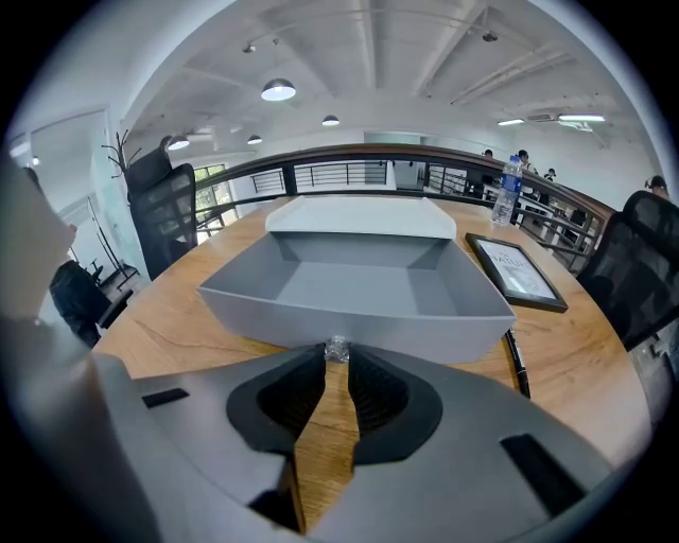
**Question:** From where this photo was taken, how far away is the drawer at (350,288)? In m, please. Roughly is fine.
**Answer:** approximately 0.19 metres

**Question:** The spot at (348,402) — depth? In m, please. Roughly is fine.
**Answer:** approximately 0.10 metres

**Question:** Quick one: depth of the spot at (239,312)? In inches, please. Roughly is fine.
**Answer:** approximately 5 inches

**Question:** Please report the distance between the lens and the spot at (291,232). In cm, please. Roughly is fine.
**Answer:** approximately 22 centimetres

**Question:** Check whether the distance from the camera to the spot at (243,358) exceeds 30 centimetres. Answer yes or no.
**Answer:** no

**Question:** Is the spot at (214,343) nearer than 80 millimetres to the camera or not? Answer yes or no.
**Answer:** no

